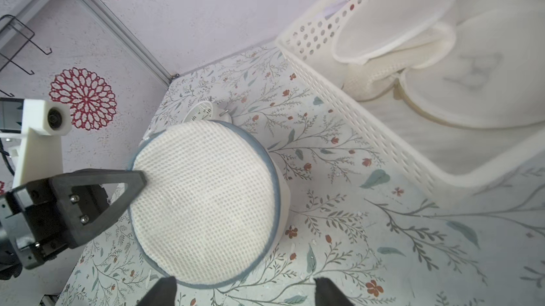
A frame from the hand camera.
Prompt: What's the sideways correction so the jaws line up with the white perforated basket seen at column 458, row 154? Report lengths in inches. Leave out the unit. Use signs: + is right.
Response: 8.9

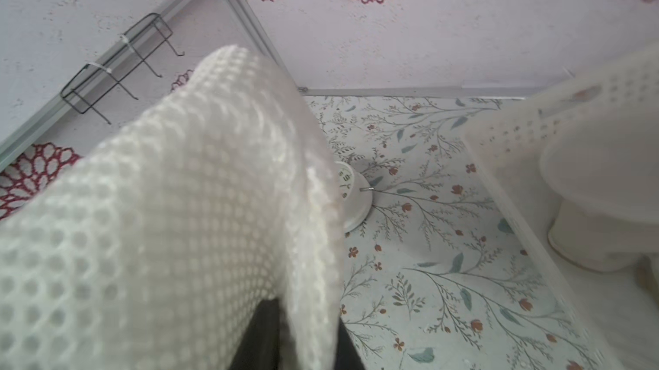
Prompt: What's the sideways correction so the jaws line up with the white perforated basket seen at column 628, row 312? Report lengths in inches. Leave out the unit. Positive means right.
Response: 12.0

